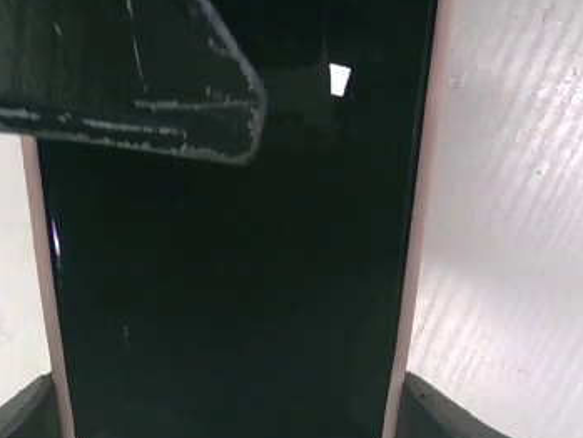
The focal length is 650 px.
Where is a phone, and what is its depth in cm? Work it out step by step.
Location: (231, 303)
Edge pixels: (32, 221), (419, 246)
Size in pixels = sqrt((419 - 32)^2 + (246 - 221)^2) = 388 px
Real size ≈ 7.2 cm
Depth = focal length * real size / size in pixels = 650 * 7.2 / 388 = 12.1 cm
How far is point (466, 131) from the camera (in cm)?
18.3
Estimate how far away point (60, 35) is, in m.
0.086
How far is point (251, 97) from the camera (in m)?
0.100
